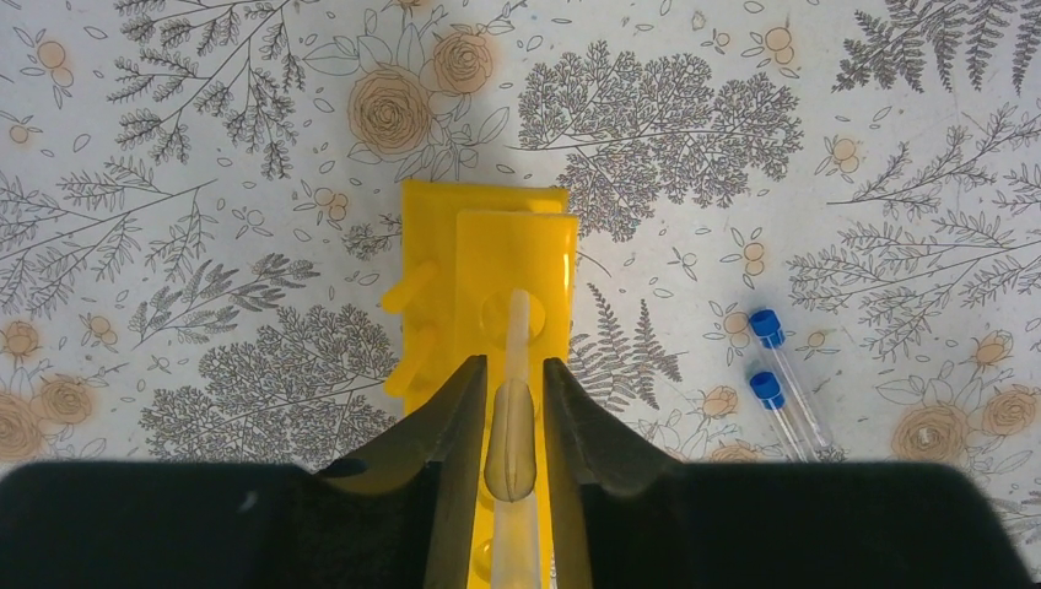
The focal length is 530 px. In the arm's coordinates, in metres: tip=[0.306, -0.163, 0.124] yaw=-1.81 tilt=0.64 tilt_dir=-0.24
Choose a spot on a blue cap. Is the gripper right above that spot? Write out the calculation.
Blue cap: pixel (764, 319)
Spot straight below the gripper: (516, 349)
Error right in the picture: about 0.119 m
Error up in the picture: about -0.015 m (measured in the arm's xy plane; from this camera angle, the point appears above the landing spot)
Picture right, in the arm's axes = (cos(yaw), sin(yaw)) = (cos(-1.81), sin(-1.81)) = (-0.237, -0.972)
Picture up, in the arm's axes = (-sin(yaw), cos(yaw)) = (0.972, -0.237)
Move = error right * picture right + error up * picture up = 0.119 * (-0.237, -0.972) + (-0.015) * (0.972, -0.237) = (-0.043, -0.112) m
New position = tip + move = (0.306, -0.163) + (-0.043, -0.112) = (0.263, -0.275) m
Distance to move = sqrt((-0.043)^2 + (-0.112)^2) = 0.120 m
Lined up (within 0.02 m)? 0.120 >= 0.02, so no
